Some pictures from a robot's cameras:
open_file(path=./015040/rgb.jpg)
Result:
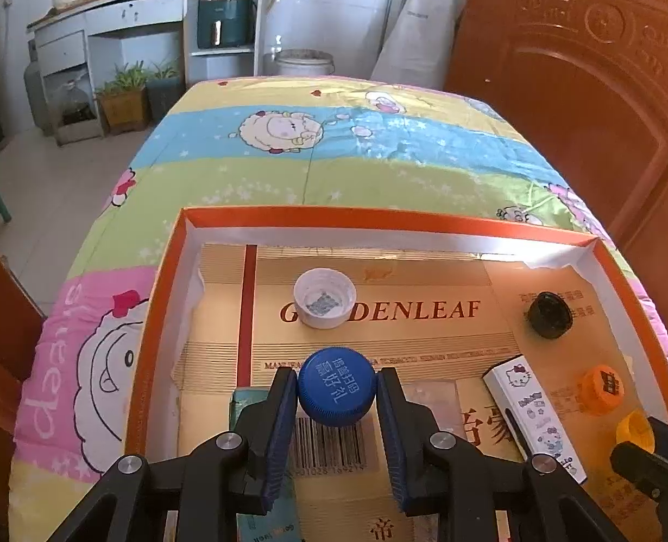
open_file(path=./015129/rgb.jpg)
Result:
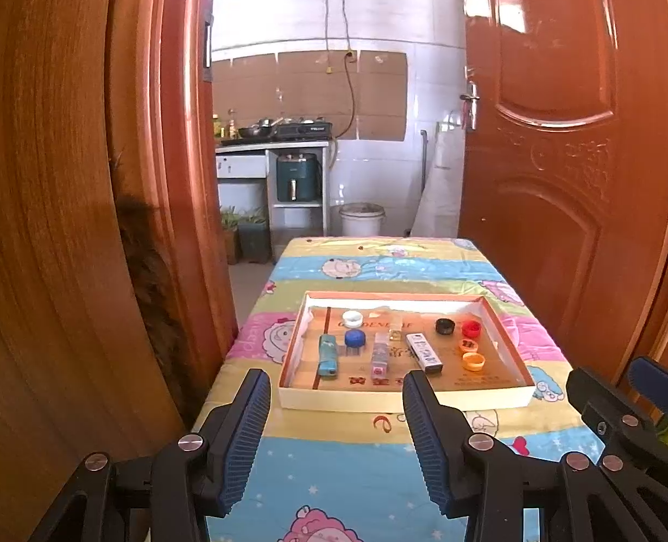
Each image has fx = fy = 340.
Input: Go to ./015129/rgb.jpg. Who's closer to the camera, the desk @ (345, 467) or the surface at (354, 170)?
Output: the desk @ (345, 467)
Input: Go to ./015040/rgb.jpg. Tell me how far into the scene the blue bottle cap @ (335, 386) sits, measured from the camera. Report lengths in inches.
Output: around 4.5in
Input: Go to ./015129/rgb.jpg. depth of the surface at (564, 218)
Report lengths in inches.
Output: around 28.1in
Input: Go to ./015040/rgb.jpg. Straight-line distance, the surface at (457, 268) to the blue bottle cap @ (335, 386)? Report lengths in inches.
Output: around 4.9in
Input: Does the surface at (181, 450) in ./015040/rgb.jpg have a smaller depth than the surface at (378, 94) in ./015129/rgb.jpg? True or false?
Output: true
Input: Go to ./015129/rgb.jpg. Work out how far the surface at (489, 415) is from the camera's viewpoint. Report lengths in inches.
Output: around 13.0in
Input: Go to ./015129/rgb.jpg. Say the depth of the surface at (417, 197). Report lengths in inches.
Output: around 91.6in
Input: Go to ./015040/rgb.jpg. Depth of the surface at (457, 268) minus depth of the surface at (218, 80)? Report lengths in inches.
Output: around -9.3in
